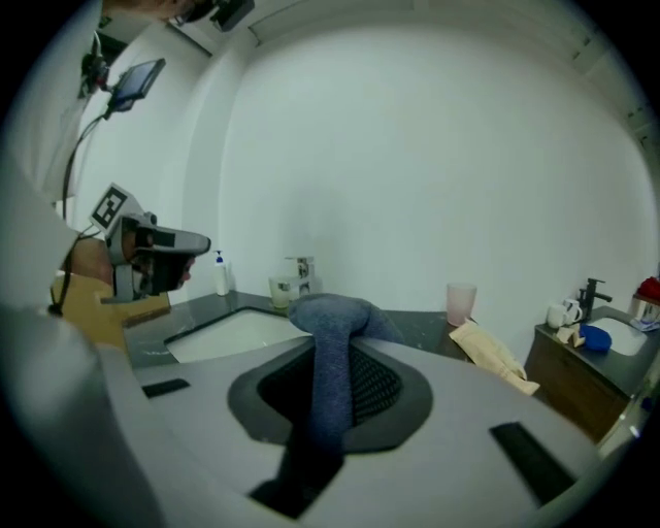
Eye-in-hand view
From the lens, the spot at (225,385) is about 4.2 cm away.
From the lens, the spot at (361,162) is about 47.0 cm away.
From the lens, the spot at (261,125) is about 58.8 cm away.
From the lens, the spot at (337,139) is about 48.6 cm away.
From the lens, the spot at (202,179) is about 60.0 cm away.
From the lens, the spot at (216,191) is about 67.8 cm away.
